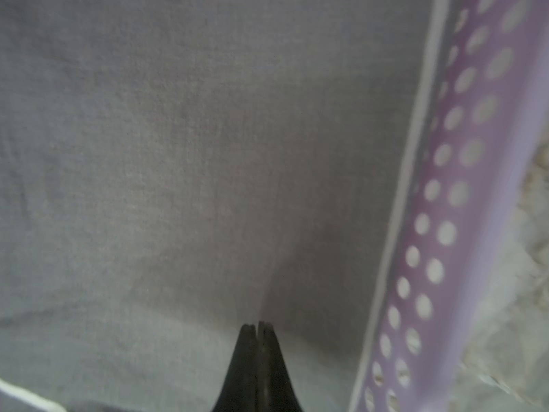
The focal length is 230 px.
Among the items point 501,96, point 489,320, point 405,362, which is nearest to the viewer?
point 501,96

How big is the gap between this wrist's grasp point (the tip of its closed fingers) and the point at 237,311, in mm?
26

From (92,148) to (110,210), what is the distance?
0.024 metres

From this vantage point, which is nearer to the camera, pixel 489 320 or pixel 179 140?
pixel 179 140

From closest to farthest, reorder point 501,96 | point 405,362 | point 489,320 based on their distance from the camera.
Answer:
point 501,96 → point 405,362 → point 489,320

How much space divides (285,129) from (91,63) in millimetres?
77

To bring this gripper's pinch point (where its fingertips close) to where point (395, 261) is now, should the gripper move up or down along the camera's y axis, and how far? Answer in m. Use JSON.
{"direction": "up", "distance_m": 0.025}

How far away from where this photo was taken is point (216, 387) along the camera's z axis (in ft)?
0.400

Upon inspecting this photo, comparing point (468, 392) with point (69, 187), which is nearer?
point (69, 187)

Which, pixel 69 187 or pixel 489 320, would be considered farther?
pixel 489 320

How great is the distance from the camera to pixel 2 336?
0.327ft

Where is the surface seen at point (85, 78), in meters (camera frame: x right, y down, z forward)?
(-0.072, -0.045, 0.082)

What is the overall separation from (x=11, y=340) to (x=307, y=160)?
0.159 m

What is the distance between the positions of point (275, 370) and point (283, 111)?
8.4 cm

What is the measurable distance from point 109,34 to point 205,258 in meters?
0.091

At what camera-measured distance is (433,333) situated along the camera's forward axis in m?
0.092

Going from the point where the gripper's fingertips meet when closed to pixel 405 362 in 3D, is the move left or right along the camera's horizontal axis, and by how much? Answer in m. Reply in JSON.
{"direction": "right", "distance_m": 0.062}

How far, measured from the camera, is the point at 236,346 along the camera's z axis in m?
0.077

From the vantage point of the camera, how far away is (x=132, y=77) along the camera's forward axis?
0.277 ft

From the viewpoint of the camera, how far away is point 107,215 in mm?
93

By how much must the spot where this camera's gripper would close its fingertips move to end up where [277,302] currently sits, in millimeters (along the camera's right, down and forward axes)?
(8, -5, 24)

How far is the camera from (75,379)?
0.109 meters

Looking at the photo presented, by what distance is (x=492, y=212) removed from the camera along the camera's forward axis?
0.259 ft

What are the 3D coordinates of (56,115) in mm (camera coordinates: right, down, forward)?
(-85, -33, 83)

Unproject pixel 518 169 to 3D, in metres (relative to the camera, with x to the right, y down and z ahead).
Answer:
(0.074, -0.010, 0.076)

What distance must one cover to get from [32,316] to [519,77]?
207 millimetres

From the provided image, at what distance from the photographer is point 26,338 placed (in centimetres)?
10.1
